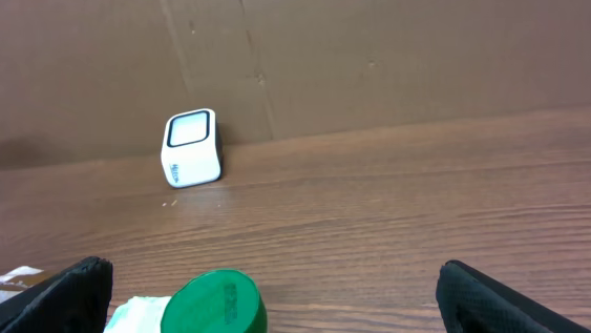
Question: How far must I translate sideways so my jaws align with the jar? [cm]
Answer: Left 4.0 centimetres

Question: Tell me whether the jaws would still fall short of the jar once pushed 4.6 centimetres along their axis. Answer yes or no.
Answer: Yes

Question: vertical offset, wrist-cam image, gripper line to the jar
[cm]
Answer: Down 11.2 centimetres

